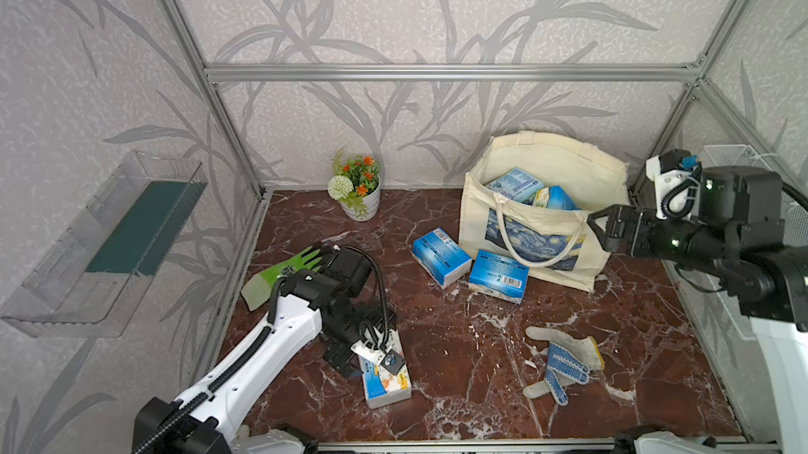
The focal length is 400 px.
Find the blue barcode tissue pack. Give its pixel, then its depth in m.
(435, 251), 0.993 m
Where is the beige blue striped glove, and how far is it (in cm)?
(568, 360), 86.0 cm
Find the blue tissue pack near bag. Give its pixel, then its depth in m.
(502, 277), 0.946 m
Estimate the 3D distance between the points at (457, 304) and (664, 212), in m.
0.567
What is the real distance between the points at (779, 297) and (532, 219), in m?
0.488
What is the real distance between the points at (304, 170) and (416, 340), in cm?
63.1
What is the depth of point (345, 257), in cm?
65.8
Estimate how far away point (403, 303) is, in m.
0.982
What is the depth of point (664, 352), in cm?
90.4
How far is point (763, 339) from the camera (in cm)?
39.2
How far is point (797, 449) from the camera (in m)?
0.379
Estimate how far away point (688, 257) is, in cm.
47.7
